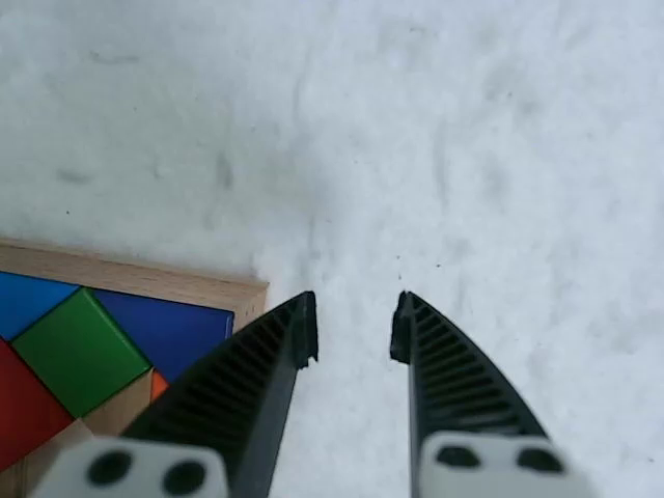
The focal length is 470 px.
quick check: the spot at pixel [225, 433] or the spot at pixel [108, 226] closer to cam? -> The spot at pixel [225, 433].
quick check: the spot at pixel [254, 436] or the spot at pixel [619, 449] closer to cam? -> The spot at pixel [254, 436].
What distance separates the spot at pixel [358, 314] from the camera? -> ~171 mm.
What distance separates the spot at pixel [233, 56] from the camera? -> ~155 mm.
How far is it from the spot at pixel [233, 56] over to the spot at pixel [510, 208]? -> ~107 mm.
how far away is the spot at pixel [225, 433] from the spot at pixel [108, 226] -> ~108 mm.
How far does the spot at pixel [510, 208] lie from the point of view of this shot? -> ~165 mm.
